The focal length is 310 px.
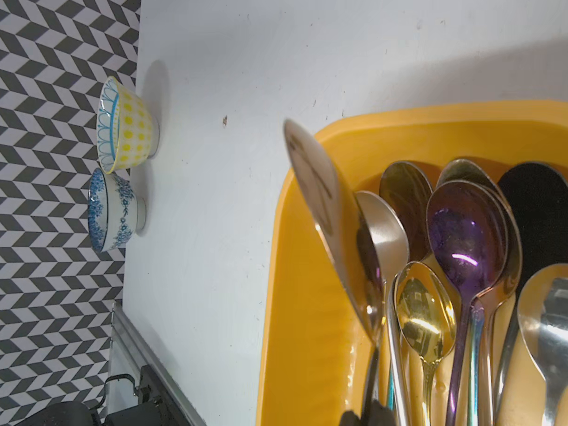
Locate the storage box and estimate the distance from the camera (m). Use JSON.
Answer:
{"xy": [303, 336], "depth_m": 0.186}

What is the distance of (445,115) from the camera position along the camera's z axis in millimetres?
108

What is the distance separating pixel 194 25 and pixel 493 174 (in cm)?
40.1

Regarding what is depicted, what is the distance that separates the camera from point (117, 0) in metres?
0.616

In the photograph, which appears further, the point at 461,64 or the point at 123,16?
the point at 123,16

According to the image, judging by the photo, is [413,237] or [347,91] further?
[347,91]

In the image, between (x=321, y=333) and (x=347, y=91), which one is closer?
(x=321, y=333)

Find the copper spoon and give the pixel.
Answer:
(324, 202)

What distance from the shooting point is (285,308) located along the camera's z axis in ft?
0.585

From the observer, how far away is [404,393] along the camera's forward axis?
0.161m

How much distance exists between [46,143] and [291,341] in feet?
1.913

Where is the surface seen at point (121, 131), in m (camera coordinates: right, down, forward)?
(-0.204, -0.095, 0.458)

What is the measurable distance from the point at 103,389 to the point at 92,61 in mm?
591

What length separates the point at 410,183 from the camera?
15.0 cm

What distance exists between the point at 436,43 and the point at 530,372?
171 mm

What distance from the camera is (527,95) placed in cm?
13.9

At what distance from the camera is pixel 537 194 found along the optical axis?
10.9 centimetres

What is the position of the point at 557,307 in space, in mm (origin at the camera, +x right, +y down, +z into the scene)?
(102, 33, 99)

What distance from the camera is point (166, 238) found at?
455 mm
